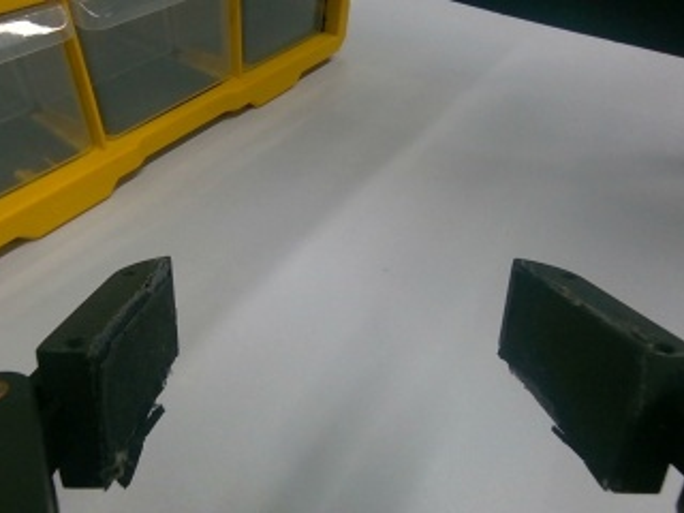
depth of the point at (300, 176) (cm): 30.8
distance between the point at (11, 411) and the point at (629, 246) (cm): 33.0
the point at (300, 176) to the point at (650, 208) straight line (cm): 23.8
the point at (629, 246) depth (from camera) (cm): 30.1
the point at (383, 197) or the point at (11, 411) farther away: point at (383, 197)
